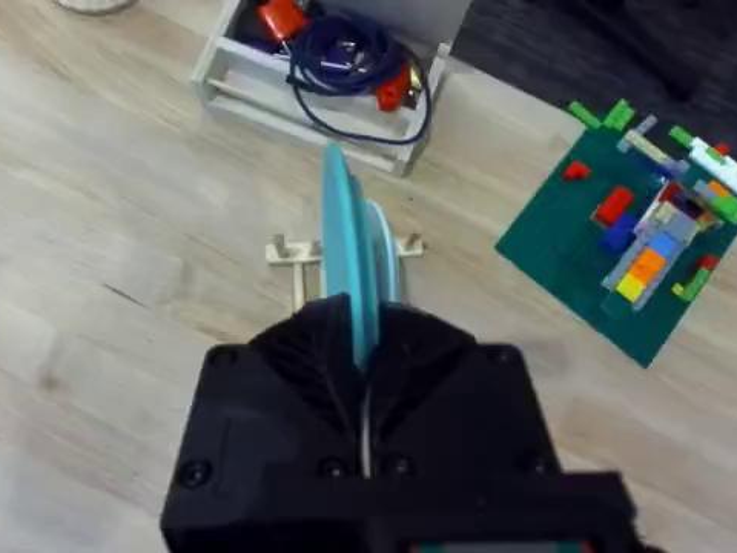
> Which is the more faraway one, the surface at column 8, row 412 or the surface at column 479, row 143?
The surface at column 479, row 143.
> please estimate depth for the surface at column 25, row 277
0.439 m.
> What depth does the camera see the surface at column 56, row 129 at?
0.460 m.
> Estimate how far from the lens the surface at column 312, row 248 is.
0.446 m.
> Estimate the real-world distance between the surface at column 479, row 143 and the surface at column 312, row 248.
0.177 m.
> Along the viewing direction, how far away is the surface at column 241, row 229?
0.461 m.
> Is the surface at column 727, row 532 less than 0.7 m out from the lens? Yes or no?
Yes.
> Based on this photo, what's the distance between the surface at column 56, row 129 and the surface at column 241, row 229?
0.176 m.
